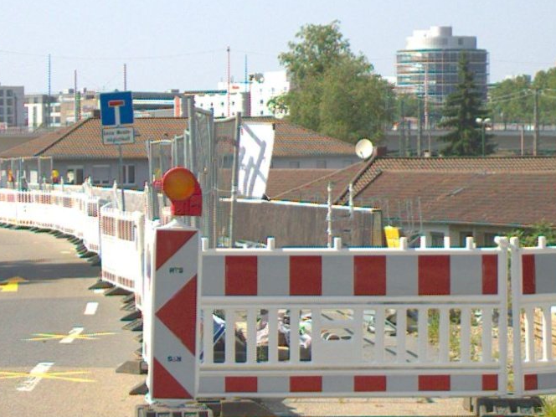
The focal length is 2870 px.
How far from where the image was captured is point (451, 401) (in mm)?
18797

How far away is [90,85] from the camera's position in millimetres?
51257

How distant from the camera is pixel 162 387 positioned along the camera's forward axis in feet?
64.6

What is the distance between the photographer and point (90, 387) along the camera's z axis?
20441 millimetres
